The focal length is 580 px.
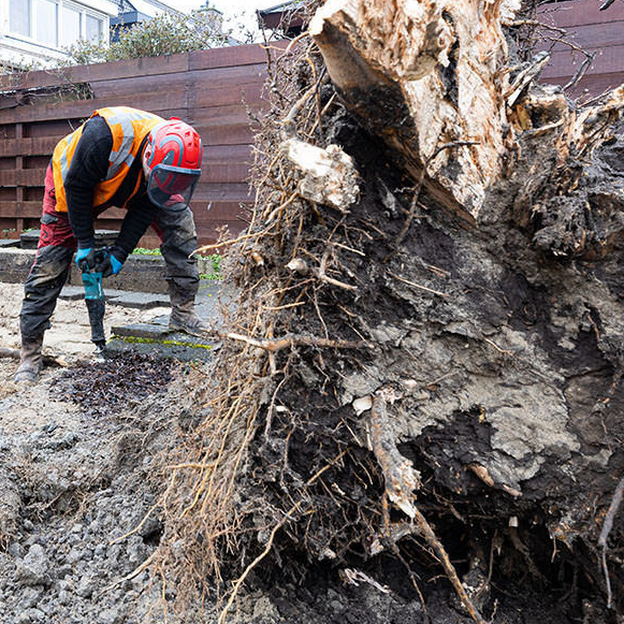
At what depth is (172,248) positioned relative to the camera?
4387mm

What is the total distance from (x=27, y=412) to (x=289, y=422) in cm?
207

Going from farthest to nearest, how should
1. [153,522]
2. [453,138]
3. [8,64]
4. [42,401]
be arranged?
[8,64] → [42,401] → [153,522] → [453,138]

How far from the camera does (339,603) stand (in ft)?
5.86

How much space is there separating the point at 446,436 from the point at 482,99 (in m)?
0.97

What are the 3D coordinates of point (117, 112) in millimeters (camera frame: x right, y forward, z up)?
(-1270, 3784, 1307)

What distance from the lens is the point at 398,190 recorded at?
1635 millimetres

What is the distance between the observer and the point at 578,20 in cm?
513

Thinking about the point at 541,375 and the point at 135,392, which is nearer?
the point at 541,375

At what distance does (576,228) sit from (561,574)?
3.60ft

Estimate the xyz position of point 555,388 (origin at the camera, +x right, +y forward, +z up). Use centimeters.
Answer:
(68, 163, -21)

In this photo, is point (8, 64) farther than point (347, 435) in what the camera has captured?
Yes

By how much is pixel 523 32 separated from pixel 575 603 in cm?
195

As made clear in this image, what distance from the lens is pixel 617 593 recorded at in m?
1.66

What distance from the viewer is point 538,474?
164 cm

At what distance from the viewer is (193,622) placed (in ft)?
5.54

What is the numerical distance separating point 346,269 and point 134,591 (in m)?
1.18

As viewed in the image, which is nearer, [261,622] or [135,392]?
[261,622]

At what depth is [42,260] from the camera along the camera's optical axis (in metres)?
4.00

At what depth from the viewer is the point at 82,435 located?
9.05ft

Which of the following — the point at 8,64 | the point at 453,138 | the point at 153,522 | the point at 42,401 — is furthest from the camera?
the point at 8,64

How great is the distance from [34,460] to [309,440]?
1433mm

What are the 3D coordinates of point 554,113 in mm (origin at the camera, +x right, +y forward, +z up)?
(700, 1652, 573)
